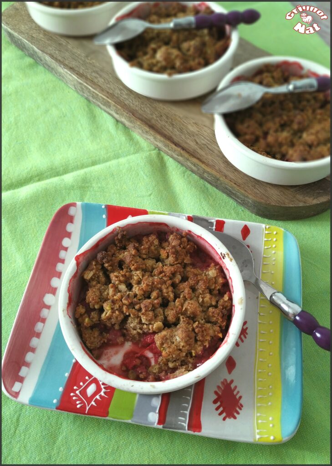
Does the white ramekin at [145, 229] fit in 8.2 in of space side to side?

yep

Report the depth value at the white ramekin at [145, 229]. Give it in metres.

Somewhere near 0.493 m.

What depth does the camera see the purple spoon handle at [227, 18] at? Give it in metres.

It's 0.600 m away.

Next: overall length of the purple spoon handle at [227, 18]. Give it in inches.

It's 2.4 in long.

